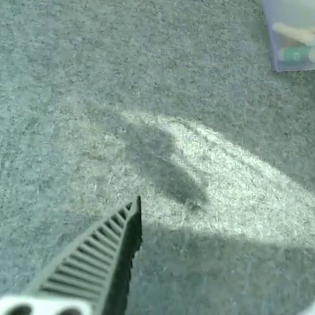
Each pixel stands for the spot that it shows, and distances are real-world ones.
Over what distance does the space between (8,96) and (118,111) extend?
0.378ft

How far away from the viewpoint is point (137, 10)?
1.309 feet

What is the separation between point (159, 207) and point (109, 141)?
0.090 meters

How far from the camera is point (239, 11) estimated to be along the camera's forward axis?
1.462 feet

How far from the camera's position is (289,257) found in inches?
12.83

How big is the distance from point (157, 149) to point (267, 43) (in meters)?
0.251

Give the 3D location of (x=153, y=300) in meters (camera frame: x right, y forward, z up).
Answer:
(-0.004, 0.280, -0.134)

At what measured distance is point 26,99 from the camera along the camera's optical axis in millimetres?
318

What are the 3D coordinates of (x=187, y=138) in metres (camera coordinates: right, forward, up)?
(0.036, 0.348, 0.022)

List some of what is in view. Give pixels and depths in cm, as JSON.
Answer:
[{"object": "pouch", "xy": [284, 59], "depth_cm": 43.0}]

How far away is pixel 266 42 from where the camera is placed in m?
0.438

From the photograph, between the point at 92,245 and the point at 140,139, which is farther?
the point at 140,139

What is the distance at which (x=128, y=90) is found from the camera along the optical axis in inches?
13.87

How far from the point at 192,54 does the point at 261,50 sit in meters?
0.112

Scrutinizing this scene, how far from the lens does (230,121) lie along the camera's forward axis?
37.2 cm

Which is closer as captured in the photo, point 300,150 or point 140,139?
point 140,139

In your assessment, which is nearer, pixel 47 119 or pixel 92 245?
pixel 92 245

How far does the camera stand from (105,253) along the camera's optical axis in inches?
3.71
